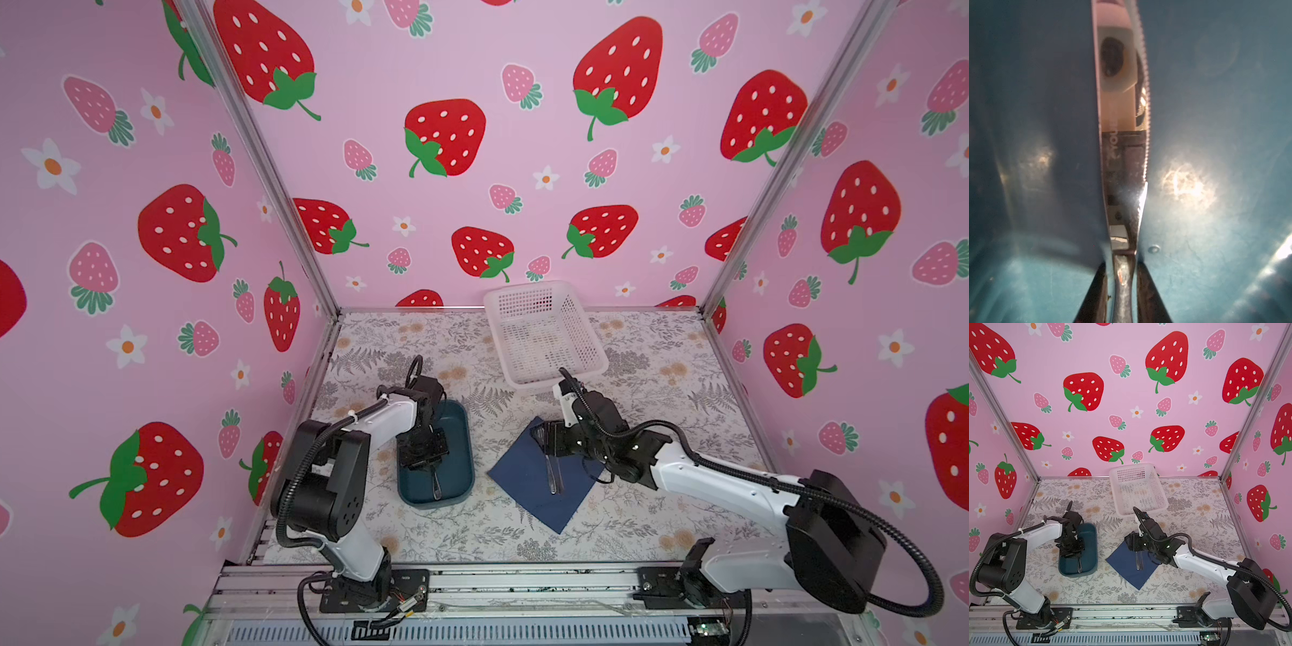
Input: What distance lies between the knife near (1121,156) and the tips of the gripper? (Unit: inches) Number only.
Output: 2.6
